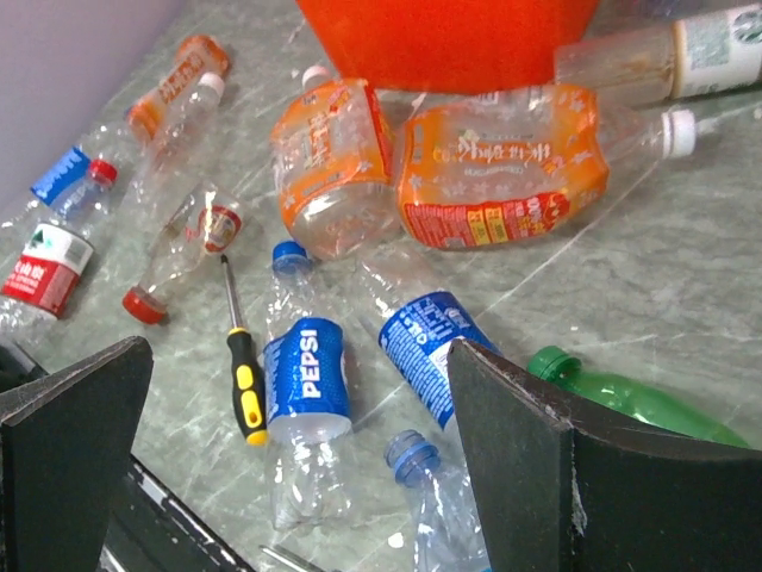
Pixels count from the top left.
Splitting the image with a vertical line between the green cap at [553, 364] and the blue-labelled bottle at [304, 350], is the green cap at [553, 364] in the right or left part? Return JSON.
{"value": "right"}
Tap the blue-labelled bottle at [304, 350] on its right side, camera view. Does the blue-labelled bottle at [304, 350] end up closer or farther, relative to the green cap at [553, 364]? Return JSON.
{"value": "farther"}
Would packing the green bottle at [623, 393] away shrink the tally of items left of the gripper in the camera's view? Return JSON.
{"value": "no"}
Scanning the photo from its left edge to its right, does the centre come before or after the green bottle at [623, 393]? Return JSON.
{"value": "before"}
